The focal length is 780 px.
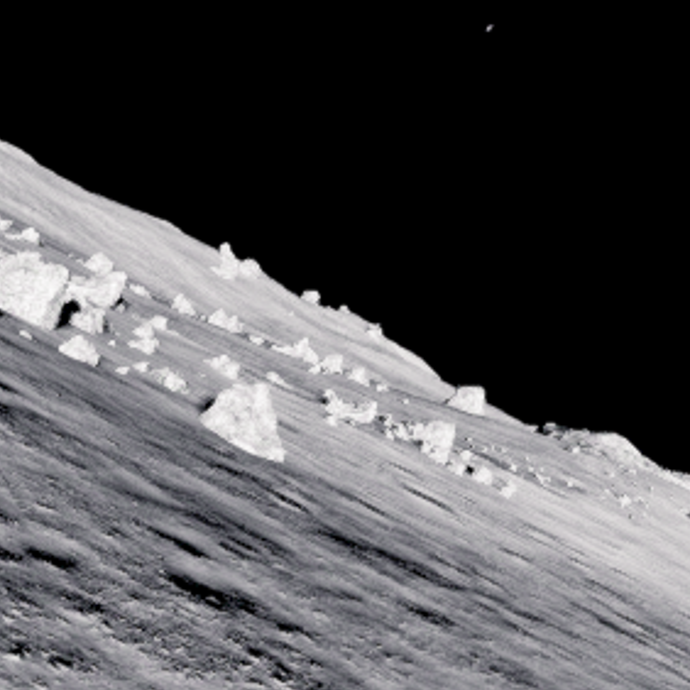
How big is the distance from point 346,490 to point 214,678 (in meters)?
11.0

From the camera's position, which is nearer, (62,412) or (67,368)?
(62,412)

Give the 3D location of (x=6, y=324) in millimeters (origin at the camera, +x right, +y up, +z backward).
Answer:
(-6273, 354, -15518)

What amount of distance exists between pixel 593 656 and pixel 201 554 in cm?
797

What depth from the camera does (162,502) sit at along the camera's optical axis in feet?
29.6

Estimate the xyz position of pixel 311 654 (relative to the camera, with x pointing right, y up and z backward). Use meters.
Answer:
(-0.25, -2.67, -6.75)

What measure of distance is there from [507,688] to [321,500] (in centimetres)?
599

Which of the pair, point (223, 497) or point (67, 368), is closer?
point (223, 497)

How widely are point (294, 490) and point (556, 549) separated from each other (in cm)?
1252

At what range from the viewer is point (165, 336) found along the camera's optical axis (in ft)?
93.1

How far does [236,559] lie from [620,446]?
60697mm

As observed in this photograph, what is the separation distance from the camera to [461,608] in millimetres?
11429

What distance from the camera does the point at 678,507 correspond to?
50.8 metres

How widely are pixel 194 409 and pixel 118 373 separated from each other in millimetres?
1678

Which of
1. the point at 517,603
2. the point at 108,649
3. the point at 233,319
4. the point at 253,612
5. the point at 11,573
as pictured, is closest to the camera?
the point at 108,649

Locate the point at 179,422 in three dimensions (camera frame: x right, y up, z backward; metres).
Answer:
(-2.92, -1.44, -14.64)

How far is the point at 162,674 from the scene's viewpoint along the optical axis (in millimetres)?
5126

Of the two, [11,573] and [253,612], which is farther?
[253,612]

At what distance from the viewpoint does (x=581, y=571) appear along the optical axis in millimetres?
21607

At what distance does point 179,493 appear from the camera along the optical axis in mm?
9831

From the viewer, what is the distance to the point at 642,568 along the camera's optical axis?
2802 cm

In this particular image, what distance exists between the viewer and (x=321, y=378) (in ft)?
129

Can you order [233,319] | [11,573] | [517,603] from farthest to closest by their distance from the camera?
1. [233,319]
2. [517,603]
3. [11,573]
